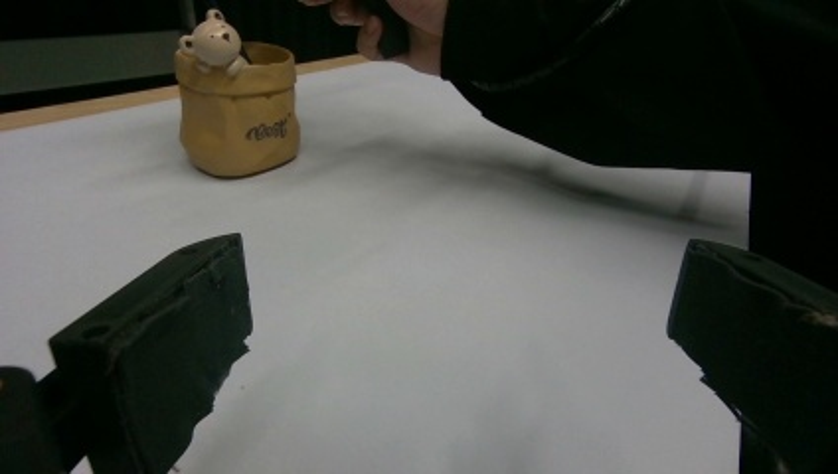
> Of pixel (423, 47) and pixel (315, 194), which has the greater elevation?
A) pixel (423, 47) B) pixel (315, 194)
A)
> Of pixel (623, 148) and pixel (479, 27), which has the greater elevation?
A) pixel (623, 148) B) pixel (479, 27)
B)
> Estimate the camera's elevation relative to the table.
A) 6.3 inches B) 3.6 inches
A)
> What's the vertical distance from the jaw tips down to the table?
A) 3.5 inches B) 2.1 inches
A)
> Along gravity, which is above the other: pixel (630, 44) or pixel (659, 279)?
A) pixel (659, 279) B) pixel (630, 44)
B)
